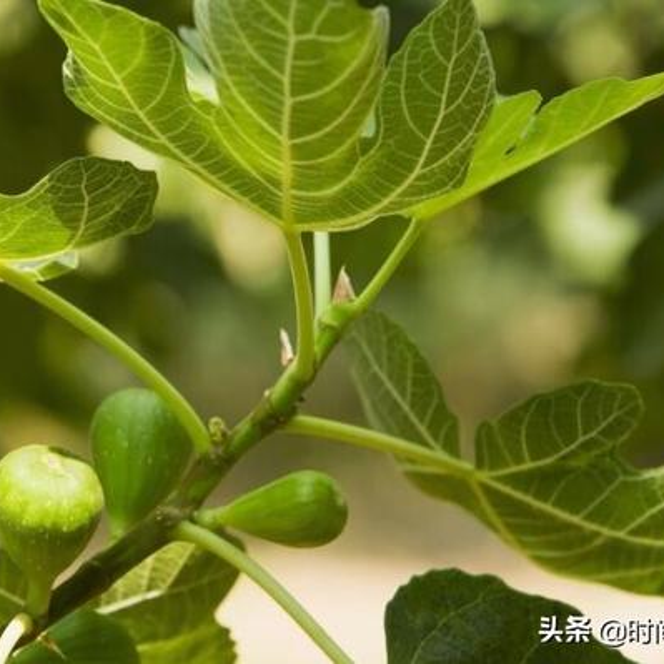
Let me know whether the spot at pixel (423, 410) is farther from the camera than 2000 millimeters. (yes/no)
no
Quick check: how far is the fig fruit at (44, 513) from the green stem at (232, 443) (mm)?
67 millimeters
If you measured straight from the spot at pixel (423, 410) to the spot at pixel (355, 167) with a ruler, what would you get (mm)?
169 millimeters
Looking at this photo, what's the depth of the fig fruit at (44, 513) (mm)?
691 millimeters
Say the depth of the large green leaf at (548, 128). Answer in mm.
716 millimeters
